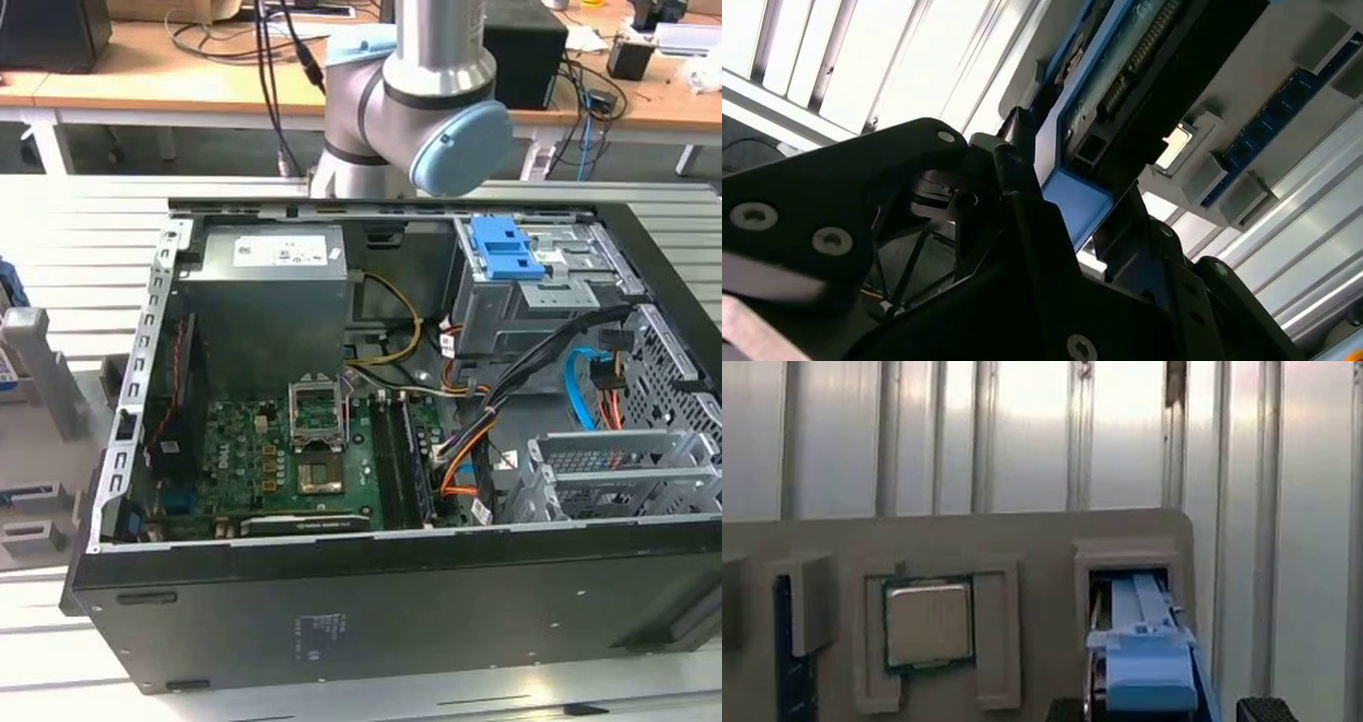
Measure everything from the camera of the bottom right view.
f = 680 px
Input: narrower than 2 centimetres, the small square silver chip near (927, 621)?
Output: no
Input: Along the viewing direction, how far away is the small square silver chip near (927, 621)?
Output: 26.5 centimetres
